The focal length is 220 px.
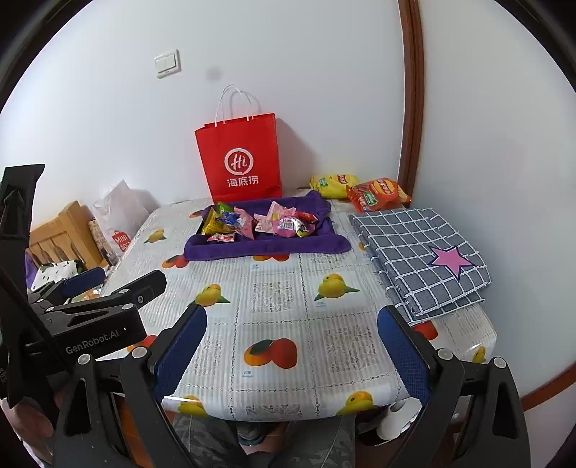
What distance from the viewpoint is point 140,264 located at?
0.504 meters

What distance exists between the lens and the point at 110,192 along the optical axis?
0.567m

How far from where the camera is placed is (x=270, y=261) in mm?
486

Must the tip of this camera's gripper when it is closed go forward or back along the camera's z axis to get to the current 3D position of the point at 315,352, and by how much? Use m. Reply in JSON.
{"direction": "forward", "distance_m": 0.184}

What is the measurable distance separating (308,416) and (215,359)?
16.9 centimetres

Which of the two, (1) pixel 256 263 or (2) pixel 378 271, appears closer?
(2) pixel 378 271

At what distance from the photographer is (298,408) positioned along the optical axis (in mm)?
247

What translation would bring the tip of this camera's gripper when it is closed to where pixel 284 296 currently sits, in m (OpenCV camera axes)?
(-0.017, 0.057, 0.277)

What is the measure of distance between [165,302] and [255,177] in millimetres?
427

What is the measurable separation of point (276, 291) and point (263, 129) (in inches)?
16.72

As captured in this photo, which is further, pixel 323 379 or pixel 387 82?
pixel 387 82

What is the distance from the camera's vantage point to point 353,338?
0.326 m

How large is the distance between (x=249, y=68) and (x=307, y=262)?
1.954 ft

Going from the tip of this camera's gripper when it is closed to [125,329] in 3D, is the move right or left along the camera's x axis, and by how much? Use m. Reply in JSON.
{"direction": "left", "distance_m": 0.087}

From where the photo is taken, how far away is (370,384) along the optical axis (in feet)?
0.857

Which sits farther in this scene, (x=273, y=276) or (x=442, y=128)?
(x=442, y=128)

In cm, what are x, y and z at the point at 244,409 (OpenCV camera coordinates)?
(-6.7, 23.1, 24.6)

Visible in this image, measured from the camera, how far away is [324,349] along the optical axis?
316 millimetres

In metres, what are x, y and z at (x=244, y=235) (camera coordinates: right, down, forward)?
(-0.116, -0.025, 0.535)

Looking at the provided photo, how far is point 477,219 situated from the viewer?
43.5 cm

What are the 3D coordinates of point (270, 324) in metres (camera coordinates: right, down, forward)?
(-0.038, 0.133, 0.358)

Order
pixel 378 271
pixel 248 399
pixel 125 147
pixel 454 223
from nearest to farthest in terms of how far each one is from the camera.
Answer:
1. pixel 248 399
2. pixel 378 271
3. pixel 454 223
4. pixel 125 147

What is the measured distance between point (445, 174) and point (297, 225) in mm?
499

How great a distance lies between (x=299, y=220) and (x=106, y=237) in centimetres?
79.9

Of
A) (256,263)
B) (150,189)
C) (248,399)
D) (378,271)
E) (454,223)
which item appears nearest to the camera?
(248,399)

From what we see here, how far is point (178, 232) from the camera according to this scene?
1.989 feet

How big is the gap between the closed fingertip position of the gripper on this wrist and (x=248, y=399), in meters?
0.231
